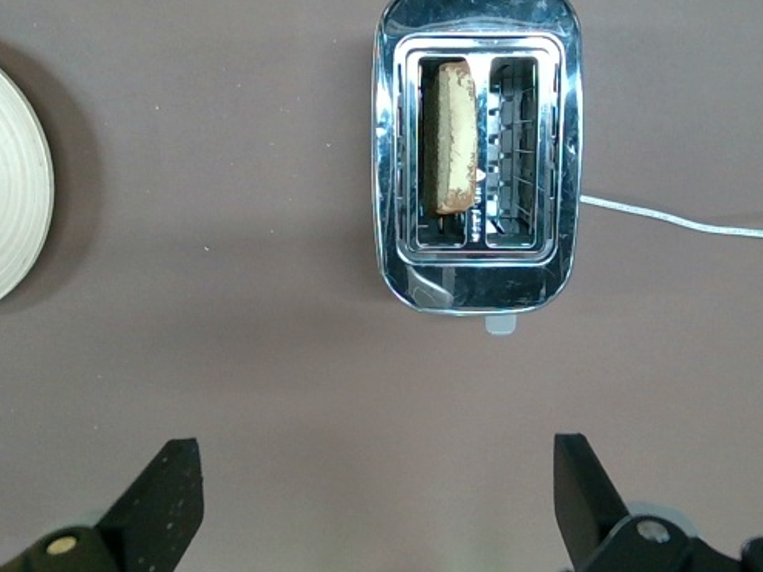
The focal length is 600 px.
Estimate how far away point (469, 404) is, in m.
0.662
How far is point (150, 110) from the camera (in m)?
0.622
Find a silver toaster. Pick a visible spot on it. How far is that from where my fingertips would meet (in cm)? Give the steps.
Where the fingertips would meet: pixel (378, 446), depth ~ 16.4 cm
Silver toaster: pixel (478, 56), depth ~ 43.2 cm
Ahead = object depth - fingertip depth = 43.2 - 16.4 = 26.8 cm
Right of the fingertips ~ 5.4 cm
Down from the fingertips ~ -18.5 cm
Distance = sqrt(ahead**2 + right**2 + down**2) = sqrt(26.8**2 + 5.4**2 + (-18.5)**2) = 33.0 cm
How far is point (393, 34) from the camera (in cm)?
42.9
